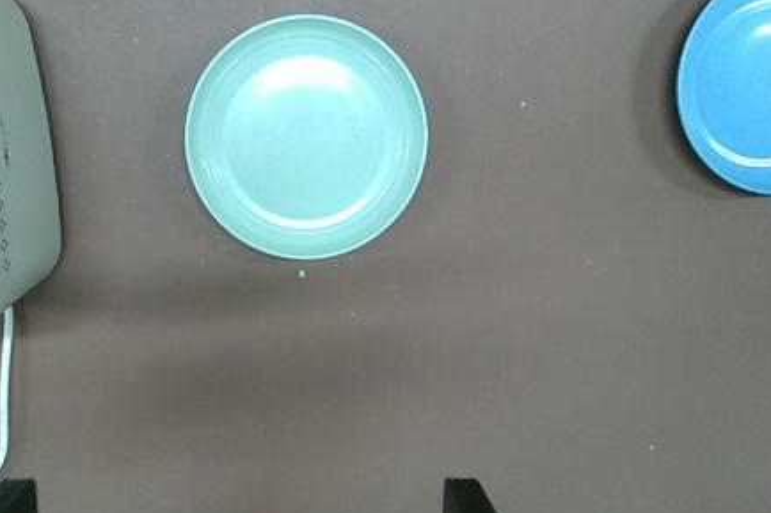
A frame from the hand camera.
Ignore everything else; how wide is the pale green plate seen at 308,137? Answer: The breadth of the pale green plate seen at 308,137 is about 20 cm.
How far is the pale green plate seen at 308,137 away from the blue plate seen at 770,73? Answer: Measured point to point, the pale green plate seen at 308,137 and the blue plate seen at 770,73 are 40 cm apart.
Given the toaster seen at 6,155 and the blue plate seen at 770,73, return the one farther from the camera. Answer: Comparing how far the toaster seen at 6,155 and the blue plate seen at 770,73 are from the camera, the farther is the blue plate.
